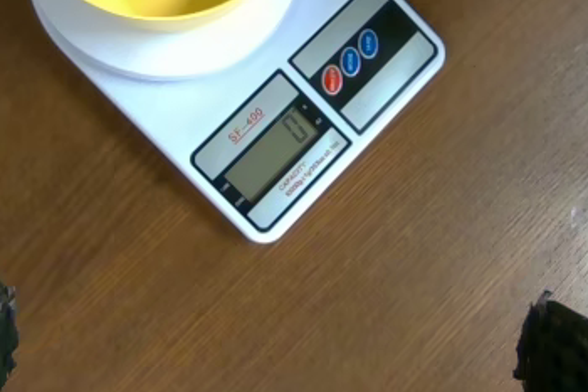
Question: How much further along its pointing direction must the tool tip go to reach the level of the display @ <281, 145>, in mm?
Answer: Approximately 184 millimeters.

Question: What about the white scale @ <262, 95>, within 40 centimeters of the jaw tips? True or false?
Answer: true

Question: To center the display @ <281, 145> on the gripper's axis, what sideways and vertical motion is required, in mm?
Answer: Right 3 millimeters; down 60 millimeters.

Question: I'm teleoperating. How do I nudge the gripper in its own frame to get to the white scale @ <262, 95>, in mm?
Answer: Left 7 millimeters; down 37 millimeters; forward 195 millimeters.

